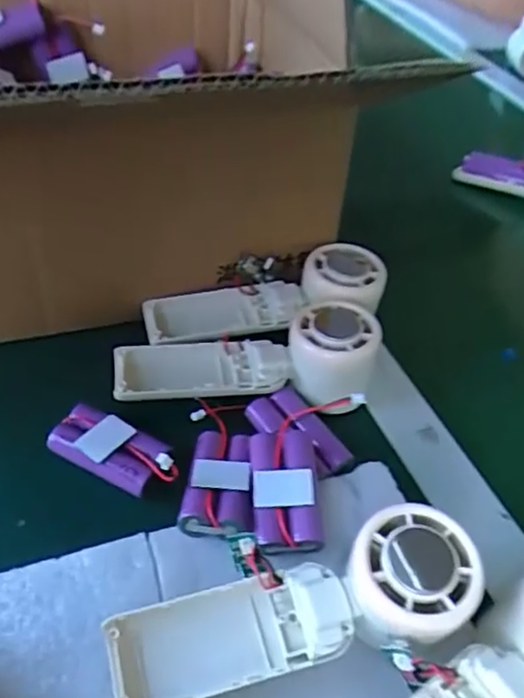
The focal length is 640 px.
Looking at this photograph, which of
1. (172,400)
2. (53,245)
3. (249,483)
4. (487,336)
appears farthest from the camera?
(487,336)

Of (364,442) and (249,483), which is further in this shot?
(364,442)

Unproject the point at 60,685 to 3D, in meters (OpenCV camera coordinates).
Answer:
(-0.088, 0.148, 0.275)

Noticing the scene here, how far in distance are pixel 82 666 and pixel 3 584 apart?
0.060 m

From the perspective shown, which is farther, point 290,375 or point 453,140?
point 453,140

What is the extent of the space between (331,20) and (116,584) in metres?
0.382

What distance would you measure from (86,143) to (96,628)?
299mm

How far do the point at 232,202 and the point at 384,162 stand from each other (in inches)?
28.61

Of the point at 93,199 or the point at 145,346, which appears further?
the point at 93,199

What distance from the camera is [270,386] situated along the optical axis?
15.54 inches

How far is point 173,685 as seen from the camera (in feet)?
0.905

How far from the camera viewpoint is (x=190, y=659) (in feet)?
0.922

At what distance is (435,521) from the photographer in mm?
288

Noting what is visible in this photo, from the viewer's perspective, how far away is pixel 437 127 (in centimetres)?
102.8

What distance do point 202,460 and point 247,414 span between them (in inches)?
2.28

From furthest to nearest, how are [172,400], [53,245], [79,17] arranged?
[53,245] > [79,17] > [172,400]

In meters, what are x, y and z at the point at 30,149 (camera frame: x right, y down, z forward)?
(-0.154, -0.133, 0.424)

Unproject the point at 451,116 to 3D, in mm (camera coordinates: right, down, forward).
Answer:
(293, -360, 994)

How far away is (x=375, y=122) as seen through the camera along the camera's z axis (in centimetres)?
97.3

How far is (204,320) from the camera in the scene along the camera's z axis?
435mm

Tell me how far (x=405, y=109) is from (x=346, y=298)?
25.04 inches

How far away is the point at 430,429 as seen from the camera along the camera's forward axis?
41.3 centimetres

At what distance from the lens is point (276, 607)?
289mm
